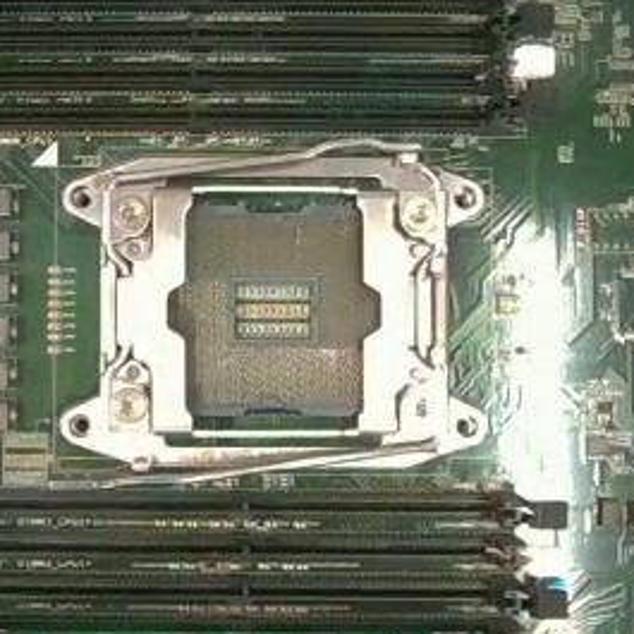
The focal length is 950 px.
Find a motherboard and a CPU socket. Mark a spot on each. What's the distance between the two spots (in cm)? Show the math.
Motherboard: at (187, 297), depth ≈ 23.0 cm
CPU socket: at (271, 285), depth ≈ 23.0 cm
Difference across the image ≈ 2.1 cm
Depth difference = 23.0 − 23.0 = 0.0 cm
Straight-line distance = √(difference across the image² + depth difference²) = √(2.1² + 0.0²) = 2.1 cm
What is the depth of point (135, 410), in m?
0.23
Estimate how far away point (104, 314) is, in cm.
23.0
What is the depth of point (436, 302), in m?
0.23
